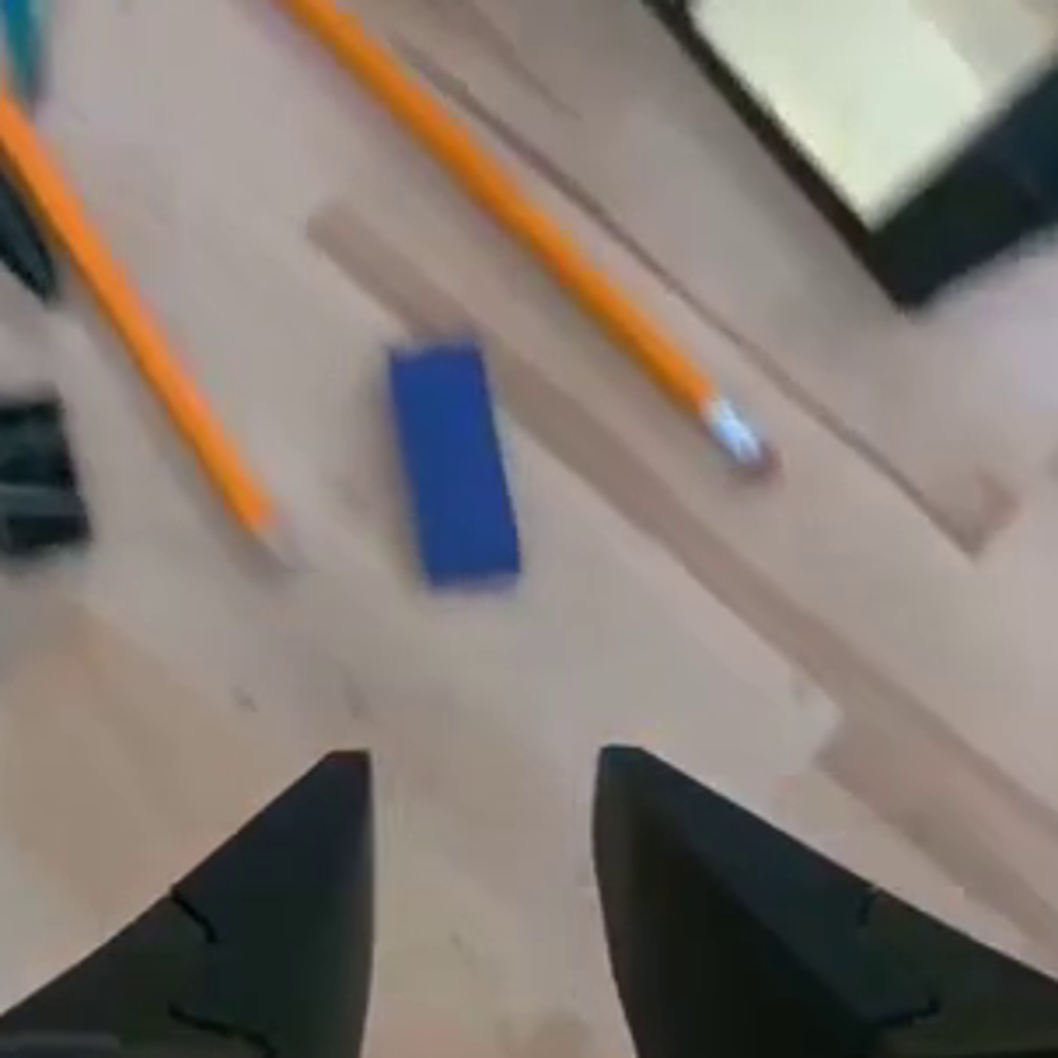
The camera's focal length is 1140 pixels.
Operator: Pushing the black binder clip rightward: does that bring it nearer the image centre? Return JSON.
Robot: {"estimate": "yes"}
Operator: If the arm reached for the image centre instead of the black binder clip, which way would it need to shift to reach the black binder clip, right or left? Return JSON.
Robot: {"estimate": "left"}
